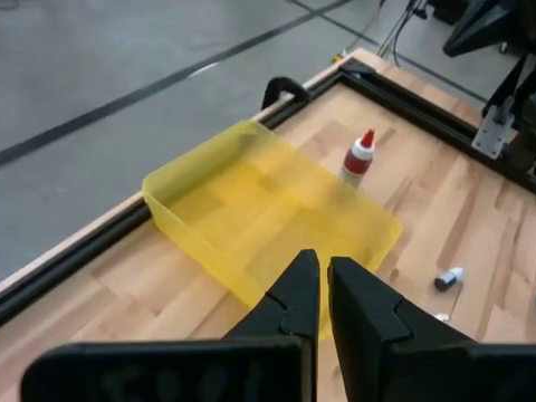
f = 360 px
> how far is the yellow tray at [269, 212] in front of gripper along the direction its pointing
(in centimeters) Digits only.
35.4
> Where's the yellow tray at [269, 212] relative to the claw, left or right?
left
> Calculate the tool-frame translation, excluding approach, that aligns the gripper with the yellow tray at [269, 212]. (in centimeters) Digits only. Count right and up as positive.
[-4.5, -12.0]
